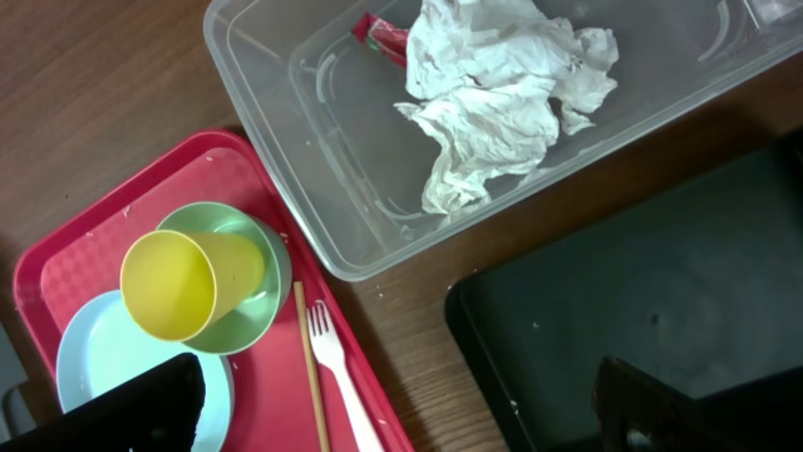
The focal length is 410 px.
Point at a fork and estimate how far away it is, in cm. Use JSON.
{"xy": [328, 347], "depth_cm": 33.8}
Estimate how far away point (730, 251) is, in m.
0.282
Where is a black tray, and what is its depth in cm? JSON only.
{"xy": [665, 289], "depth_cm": 29.2}
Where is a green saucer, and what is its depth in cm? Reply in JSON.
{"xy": [239, 330], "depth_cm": 32.6}
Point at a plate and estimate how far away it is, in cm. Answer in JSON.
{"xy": [109, 350], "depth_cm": 39.1}
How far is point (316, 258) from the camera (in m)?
0.340
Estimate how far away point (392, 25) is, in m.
0.295
